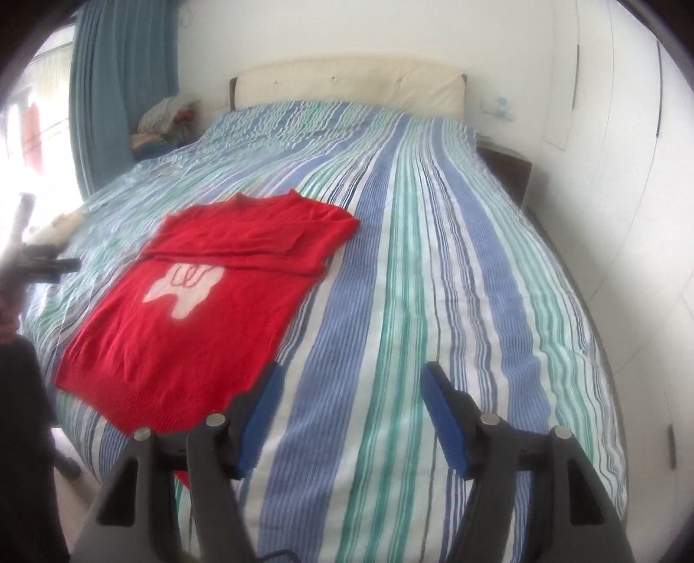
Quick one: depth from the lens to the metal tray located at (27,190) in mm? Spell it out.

not in frame

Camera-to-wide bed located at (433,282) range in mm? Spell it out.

three hundred forty-one millimetres

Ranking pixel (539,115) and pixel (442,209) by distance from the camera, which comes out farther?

pixel (539,115)

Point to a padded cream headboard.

(347,82)

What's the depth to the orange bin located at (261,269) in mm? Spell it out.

orange bin not found

